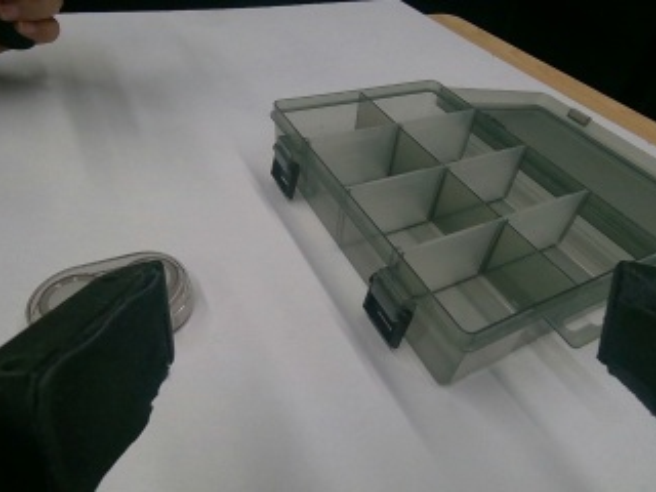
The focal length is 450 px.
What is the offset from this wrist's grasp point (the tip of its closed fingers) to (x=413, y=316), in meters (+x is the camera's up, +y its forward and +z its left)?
(-0.021, 0.076, -0.022)

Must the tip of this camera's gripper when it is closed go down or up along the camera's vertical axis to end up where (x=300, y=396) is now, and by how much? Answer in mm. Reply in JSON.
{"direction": "down", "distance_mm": 54}

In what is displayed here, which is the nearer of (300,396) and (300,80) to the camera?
(300,396)

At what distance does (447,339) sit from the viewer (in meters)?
0.173

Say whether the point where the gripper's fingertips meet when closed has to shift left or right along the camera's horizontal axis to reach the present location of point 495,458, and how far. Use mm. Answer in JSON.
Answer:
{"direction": "right", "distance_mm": 52}

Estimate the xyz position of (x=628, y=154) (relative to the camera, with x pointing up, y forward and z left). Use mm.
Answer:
(72, 338, -237)

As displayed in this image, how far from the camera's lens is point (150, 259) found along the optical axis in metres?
0.228

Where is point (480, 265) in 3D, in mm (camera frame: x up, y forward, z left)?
(-10, 231, -81)

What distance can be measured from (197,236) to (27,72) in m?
0.248

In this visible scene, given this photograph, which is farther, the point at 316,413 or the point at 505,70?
the point at 505,70

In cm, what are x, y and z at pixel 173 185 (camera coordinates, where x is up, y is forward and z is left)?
(3.7, 27.9, 9.5)

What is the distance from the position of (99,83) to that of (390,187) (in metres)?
0.274

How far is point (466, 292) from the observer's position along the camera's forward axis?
230 mm

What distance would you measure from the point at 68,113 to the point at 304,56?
0.220 m

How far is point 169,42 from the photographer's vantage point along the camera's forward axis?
43.8 cm

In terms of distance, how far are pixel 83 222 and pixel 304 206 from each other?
0.124 meters

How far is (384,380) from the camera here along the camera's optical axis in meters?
0.192

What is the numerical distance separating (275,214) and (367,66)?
0.242 meters

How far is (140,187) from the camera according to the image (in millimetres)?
275

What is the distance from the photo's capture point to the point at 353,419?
0.179 metres

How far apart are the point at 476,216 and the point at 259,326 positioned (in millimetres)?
123

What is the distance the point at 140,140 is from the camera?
1.023 feet

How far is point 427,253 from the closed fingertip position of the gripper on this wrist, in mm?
94

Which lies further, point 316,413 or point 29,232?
point 29,232

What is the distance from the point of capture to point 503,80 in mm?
439

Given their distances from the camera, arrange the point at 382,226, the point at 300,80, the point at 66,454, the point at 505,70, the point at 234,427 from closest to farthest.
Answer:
the point at 66,454 < the point at 234,427 < the point at 382,226 < the point at 300,80 < the point at 505,70

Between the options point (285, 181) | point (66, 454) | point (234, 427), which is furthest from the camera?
point (285, 181)
